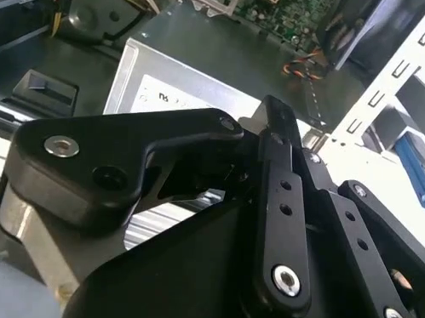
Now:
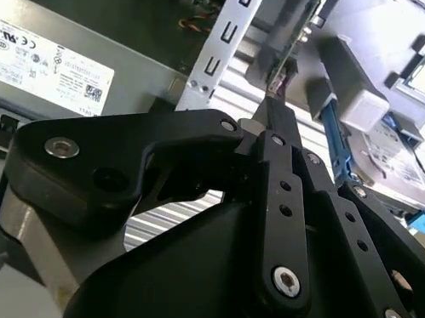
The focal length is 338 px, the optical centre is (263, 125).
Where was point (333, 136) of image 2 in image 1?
[415, 169]
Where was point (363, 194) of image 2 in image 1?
on the gripper
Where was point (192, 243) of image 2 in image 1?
on the gripper
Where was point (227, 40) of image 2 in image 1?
[373, 105]
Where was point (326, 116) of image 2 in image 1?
[402, 148]
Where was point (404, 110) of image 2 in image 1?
out of view
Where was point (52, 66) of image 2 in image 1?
hidden
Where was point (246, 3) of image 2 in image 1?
[397, 76]
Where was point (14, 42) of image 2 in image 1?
[167, 101]
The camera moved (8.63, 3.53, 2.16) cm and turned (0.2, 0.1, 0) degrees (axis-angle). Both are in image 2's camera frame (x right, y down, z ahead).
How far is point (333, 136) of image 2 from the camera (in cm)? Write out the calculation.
Match in image 1: (415, 169)
Lens distortion: small
Corrected for the turn = (415, 169) rotated by (-0.2, -0.1, 0) degrees = (414, 170)
Shift in x = 414 − 333 = 81 px
Pixels from centre = 414 − 263 = 151 px
Depth = (focal length × move right − pixels from centre × move ahead) / shift = (338 × 8.63 − 151 × 2.16) / 81 = (2916.94 − 326.16) / 81 = 2590.78 / 81 = 32.0 cm
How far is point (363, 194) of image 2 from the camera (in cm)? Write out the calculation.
Match in image 1: it moves with the camera, so can't triangulate
Depth by eye ≈ 11.5 cm
